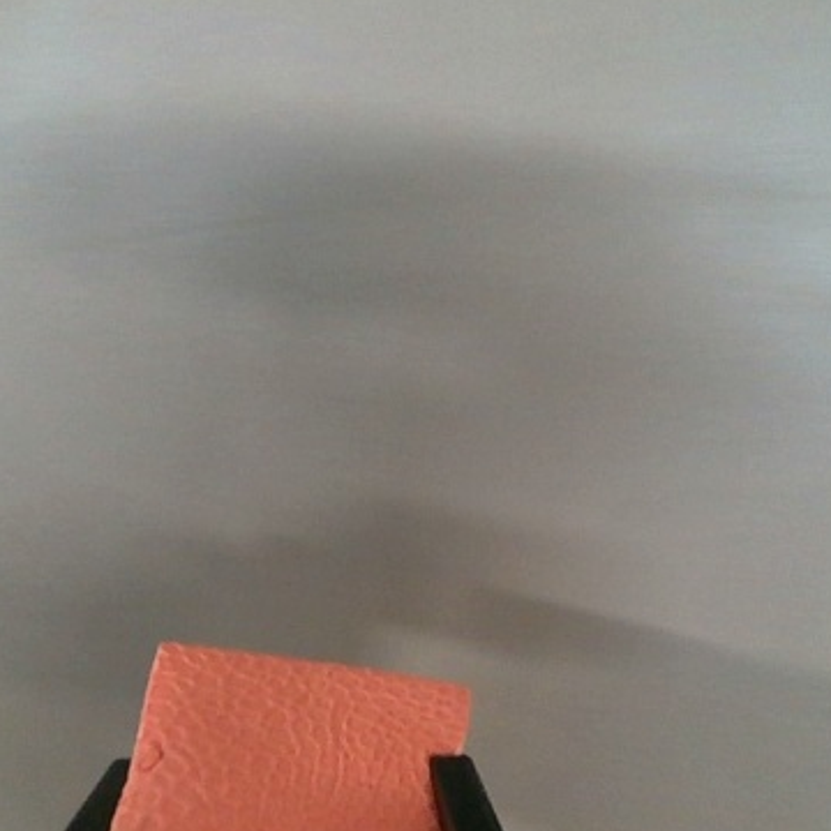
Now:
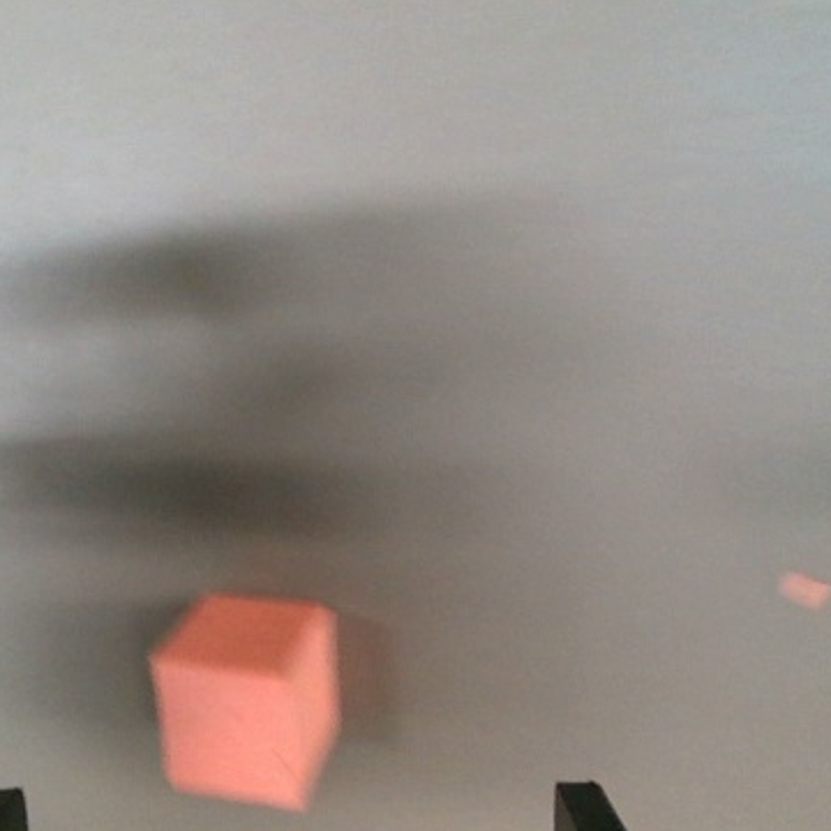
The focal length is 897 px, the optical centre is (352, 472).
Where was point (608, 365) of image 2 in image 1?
out of view
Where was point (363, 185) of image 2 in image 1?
out of view
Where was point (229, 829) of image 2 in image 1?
out of view
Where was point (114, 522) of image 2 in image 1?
out of view
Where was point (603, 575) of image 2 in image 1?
out of view
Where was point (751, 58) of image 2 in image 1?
[19, 318]
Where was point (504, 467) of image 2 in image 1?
out of view
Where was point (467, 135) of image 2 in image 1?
out of view
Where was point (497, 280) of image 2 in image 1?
out of view
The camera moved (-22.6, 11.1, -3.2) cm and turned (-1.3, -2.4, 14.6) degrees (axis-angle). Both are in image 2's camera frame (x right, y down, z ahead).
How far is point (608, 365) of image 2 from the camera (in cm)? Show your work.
Match in image 1: out of view, so can't triangulate
Depth ≈ 33.4 cm
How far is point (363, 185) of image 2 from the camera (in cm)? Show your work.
Match in image 1: out of view, so can't triangulate
Depth ≈ 33.7 cm
